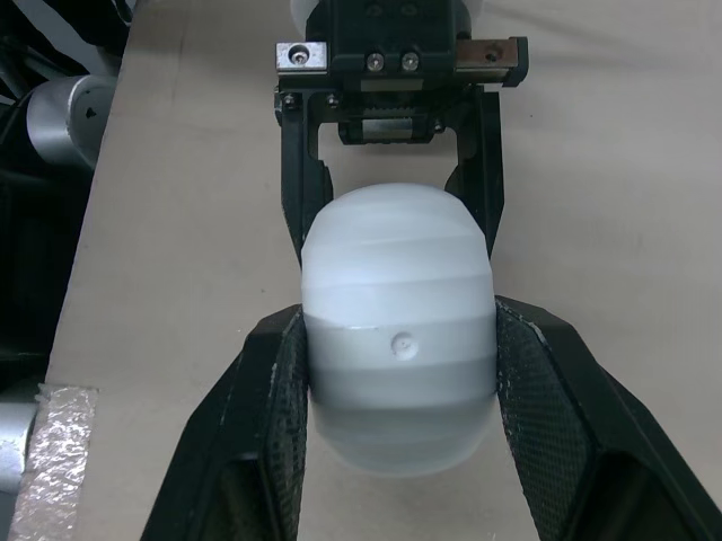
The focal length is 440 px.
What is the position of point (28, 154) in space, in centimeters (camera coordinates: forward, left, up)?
(31.5, 24.0, 8.4)

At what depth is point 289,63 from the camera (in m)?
0.12

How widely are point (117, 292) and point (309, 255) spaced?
0.479ft

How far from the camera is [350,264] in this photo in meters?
0.09

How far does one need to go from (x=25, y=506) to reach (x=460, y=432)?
0.20 meters

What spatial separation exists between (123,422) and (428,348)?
0.548 ft

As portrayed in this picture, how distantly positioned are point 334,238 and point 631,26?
232mm

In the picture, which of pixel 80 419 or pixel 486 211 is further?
pixel 80 419

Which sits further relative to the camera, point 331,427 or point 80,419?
point 80,419

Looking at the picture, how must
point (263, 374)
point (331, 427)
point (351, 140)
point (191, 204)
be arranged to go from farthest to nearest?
1. point (191, 204)
2. point (351, 140)
3. point (331, 427)
4. point (263, 374)

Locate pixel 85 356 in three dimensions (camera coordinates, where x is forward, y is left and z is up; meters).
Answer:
(0.199, 0.126, -0.038)

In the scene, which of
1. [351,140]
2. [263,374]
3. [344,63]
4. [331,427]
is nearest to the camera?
[263,374]

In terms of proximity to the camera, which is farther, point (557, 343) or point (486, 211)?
point (486, 211)

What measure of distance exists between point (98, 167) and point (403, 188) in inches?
7.10

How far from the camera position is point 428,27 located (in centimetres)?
12.0

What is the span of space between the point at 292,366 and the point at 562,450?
0.05 meters

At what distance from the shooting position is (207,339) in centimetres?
19.9

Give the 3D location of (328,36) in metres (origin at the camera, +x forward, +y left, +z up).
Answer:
(0.123, 0.010, 0.066)

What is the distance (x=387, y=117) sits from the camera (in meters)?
0.15

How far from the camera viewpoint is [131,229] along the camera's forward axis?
8.29 inches

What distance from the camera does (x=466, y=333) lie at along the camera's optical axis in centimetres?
8.8

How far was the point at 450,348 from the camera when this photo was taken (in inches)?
3.39

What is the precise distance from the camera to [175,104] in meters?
0.22
